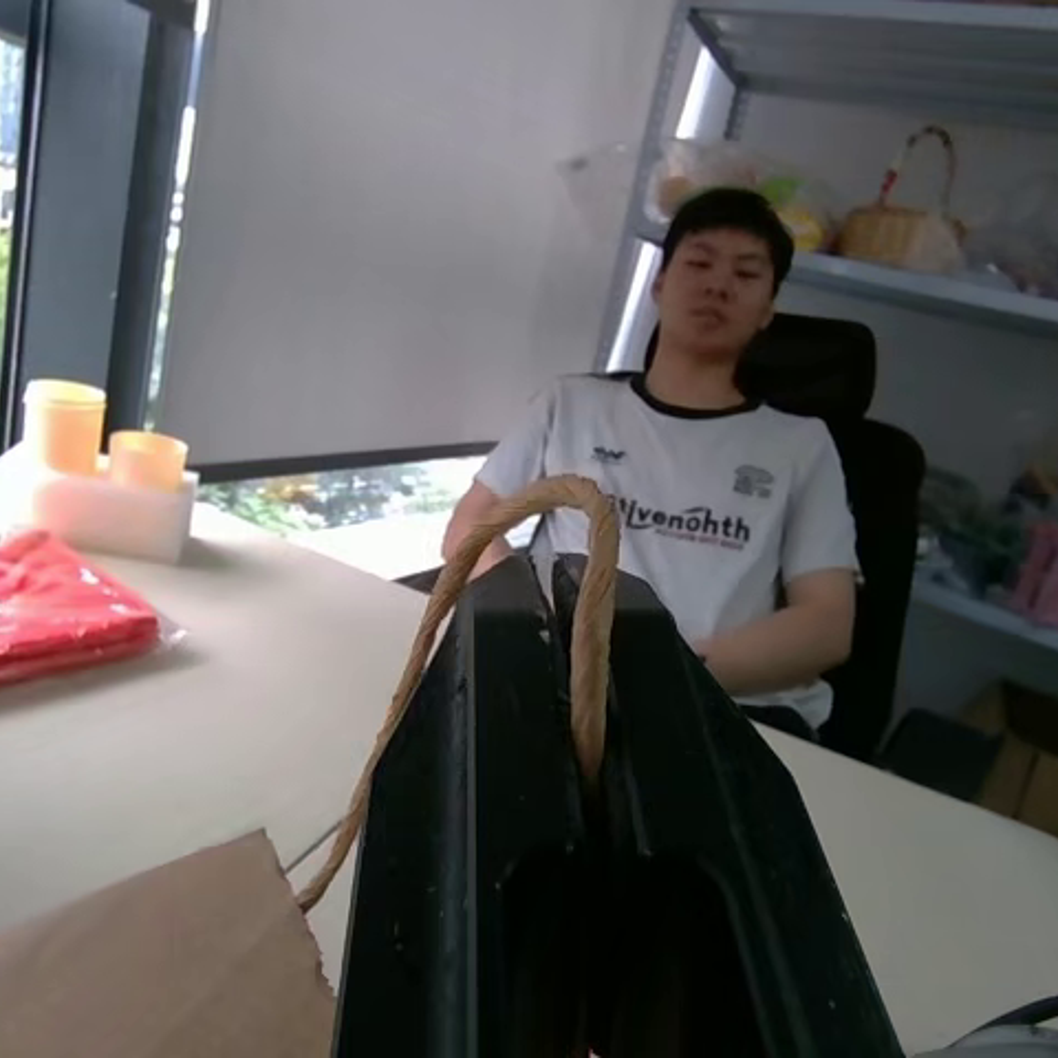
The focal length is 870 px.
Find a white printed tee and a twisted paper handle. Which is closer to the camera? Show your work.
White printed tee: at (732, 505), depth ≈ 105.8 cm
Twisted paper handle: at (567, 490), depth ≈ 8.1 cm
Comparison: 8.1 < 105.8
Answer: twisted paper handle
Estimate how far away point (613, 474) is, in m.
1.107
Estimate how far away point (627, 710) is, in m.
0.065
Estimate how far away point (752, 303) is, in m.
1.124
